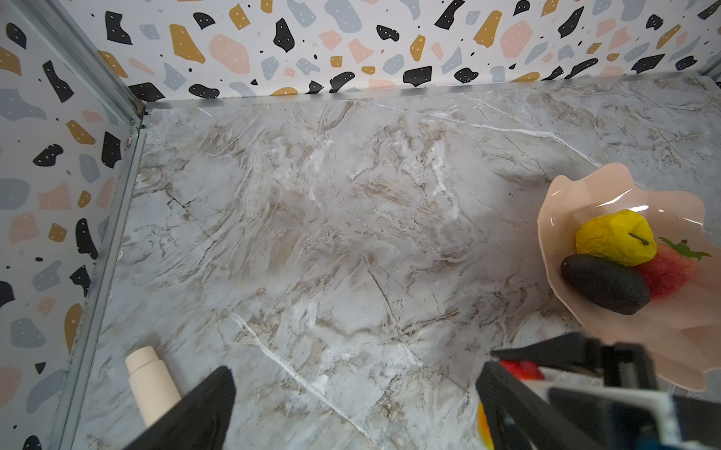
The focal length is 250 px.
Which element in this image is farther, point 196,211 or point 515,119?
point 515,119

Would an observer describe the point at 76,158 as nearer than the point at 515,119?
Yes

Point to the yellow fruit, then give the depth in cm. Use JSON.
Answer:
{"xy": [612, 237], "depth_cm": 30.5}

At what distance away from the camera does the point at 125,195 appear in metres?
0.359

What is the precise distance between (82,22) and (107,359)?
0.414 m

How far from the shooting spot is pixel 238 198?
0.363m

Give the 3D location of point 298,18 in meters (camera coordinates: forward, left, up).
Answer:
(0.373, 0.086, 0.295)

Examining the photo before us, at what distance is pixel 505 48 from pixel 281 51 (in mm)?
396

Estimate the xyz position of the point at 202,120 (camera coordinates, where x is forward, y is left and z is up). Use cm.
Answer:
(41.9, 25.7, 17.3)

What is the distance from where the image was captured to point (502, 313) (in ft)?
1.066

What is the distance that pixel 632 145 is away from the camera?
457 millimetres

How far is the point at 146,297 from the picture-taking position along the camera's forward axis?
0.305 m

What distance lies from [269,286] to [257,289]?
0.051 feet

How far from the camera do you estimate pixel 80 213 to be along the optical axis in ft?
1.144

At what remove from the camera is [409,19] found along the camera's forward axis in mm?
397

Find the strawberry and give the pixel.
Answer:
(667, 273)

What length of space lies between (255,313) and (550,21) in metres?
0.638

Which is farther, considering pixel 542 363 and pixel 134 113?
pixel 134 113

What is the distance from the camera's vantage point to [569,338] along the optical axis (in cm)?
18.3
